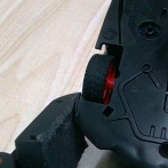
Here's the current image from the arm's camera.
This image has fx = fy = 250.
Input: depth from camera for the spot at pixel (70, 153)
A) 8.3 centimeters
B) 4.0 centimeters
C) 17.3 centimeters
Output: A)
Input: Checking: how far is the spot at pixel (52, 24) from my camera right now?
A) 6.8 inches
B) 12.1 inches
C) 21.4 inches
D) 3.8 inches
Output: A)
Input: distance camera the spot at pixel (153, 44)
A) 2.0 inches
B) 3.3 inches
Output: B)
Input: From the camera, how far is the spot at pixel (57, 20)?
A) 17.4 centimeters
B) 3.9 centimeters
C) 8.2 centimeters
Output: A)
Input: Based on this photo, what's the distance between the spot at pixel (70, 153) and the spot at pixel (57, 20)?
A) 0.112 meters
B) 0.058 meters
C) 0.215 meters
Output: A)
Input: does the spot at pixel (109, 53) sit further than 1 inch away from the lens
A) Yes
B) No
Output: A)
